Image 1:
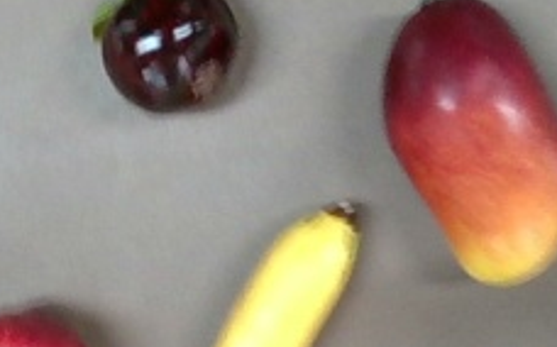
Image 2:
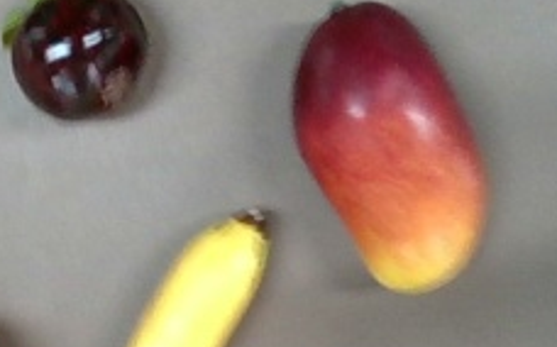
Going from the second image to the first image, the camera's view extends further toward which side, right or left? left
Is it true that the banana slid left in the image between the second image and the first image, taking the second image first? no
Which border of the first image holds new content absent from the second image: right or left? left
